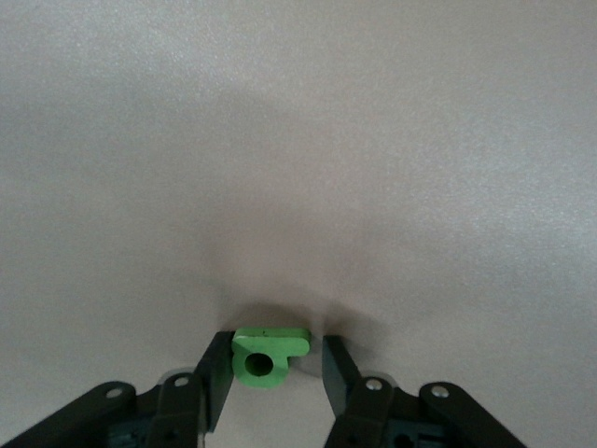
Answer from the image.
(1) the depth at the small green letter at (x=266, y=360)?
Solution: 15.5 cm.
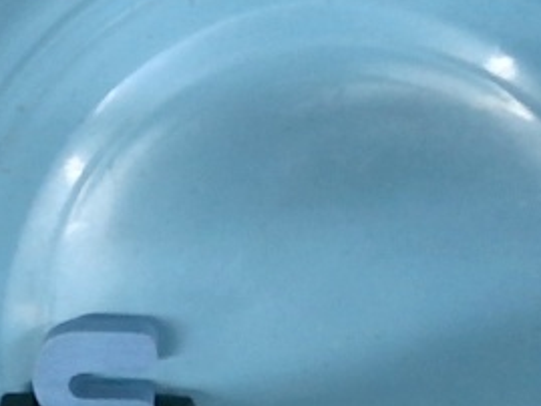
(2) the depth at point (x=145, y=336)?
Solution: 14.7 cm.
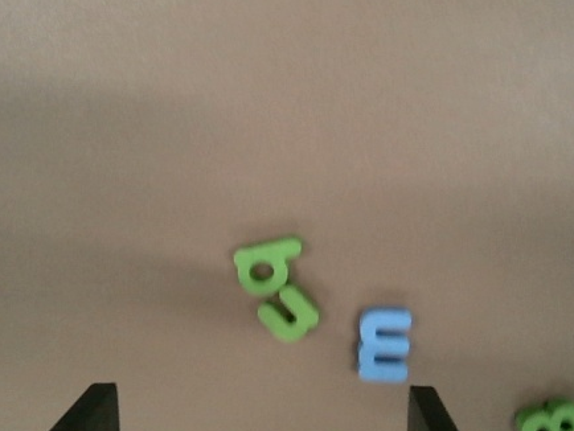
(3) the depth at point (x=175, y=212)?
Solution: 24.7 cm.
